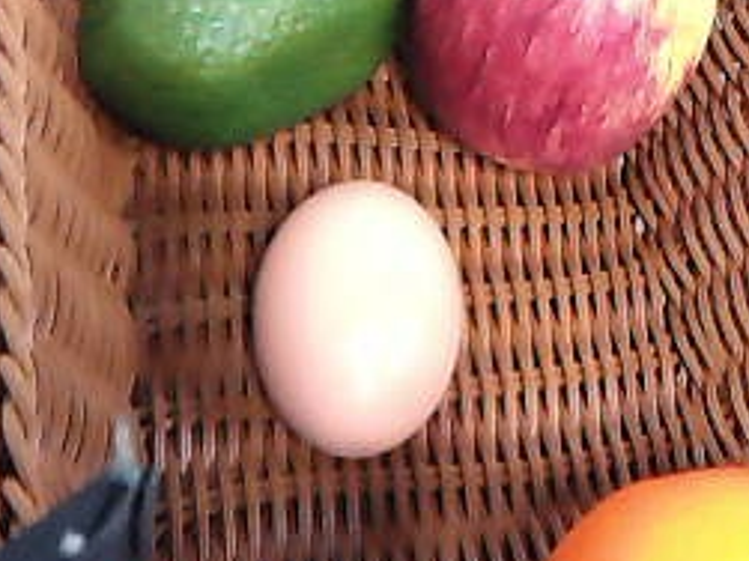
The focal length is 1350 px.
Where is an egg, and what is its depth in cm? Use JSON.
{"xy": [356, 287], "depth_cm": 27.3}
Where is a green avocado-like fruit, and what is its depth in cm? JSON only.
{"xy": [249, 4], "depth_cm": 28.7}
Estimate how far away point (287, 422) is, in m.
0.276
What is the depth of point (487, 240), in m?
0.336
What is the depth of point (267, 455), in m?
0.287
